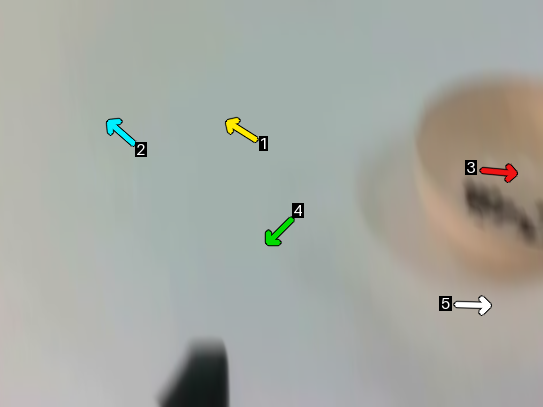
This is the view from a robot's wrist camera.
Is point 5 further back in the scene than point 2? no
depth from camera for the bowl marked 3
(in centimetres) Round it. 53
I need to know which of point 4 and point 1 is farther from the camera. point 1
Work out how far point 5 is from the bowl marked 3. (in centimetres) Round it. 11
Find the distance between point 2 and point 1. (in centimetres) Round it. 9
